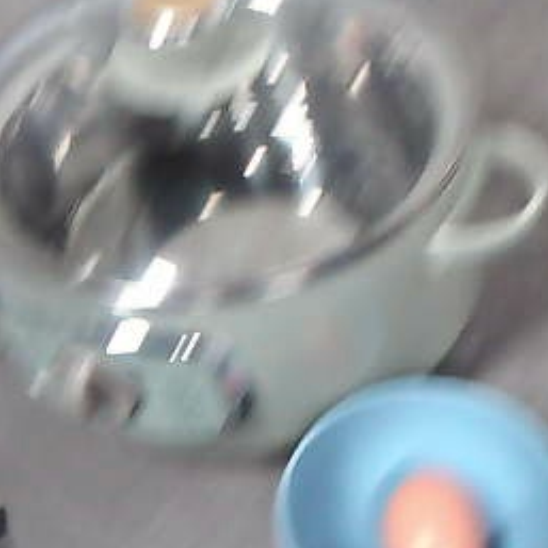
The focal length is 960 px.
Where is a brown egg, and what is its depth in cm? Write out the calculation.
Pixel: (433, 521)
Opposite edges: (382, 537), (487, 537)
Size in the image = 487 - 382 = 105 px
Physical size ~ 4.4 cm
Depth = focal length * physical size / size in the image = 960 * 4.4 / 105 = 40.2 cm
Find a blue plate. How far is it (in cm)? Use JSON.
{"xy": [404, 425], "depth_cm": 42.1}
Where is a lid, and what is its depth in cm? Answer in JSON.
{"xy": [224, 71], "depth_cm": 39.3}
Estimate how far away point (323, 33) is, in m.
0.477
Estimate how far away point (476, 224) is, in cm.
41.8
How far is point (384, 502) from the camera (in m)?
0.426
